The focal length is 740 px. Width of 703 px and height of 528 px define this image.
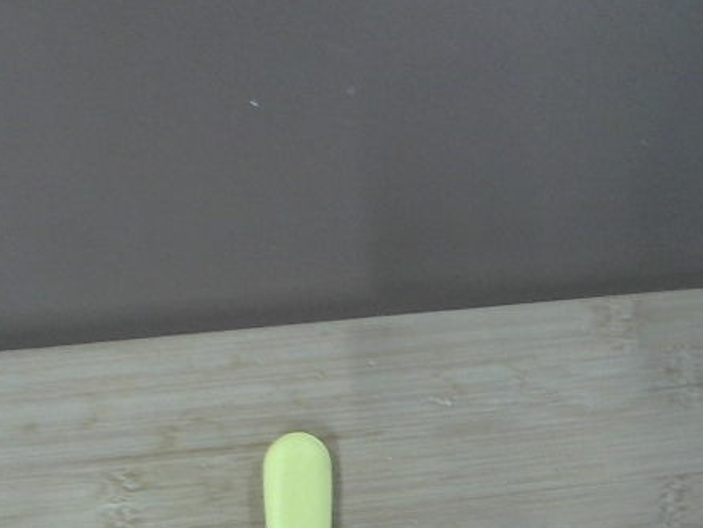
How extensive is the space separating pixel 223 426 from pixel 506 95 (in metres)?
0.158

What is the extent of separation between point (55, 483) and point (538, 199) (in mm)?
194

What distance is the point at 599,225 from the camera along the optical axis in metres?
0.284

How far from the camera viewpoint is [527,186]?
28.1cm

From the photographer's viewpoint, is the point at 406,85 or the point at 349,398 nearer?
the point at 349,398

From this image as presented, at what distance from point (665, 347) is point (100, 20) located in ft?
0.746

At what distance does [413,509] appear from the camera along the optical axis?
0.244 meters

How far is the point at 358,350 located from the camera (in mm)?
247

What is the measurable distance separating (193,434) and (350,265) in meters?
0.080

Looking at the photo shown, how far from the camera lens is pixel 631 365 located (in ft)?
0.867

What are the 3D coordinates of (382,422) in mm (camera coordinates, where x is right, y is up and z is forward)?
(10, -52, 245)

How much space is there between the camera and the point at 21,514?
22.0 cm

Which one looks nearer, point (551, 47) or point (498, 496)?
point (498, 496)

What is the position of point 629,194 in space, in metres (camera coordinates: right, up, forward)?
(0.103, 0.025, 0.288)

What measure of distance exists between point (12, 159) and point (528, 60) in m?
0.190

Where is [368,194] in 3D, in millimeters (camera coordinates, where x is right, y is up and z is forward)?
(6, 25, 270)

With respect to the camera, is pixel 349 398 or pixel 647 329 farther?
pixel 647 329

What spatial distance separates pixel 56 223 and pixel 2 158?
0.096 ft

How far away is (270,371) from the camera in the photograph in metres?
0.240

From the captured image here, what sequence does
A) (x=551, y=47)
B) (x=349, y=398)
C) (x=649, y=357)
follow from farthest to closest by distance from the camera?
(x=551, y=47) → (x=649, y=357) → (x=349, y=398)

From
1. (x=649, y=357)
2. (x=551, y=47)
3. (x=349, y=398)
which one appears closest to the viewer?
(x=349, y=398)

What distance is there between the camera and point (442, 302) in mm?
270

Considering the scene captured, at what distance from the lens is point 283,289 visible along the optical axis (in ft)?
0.852
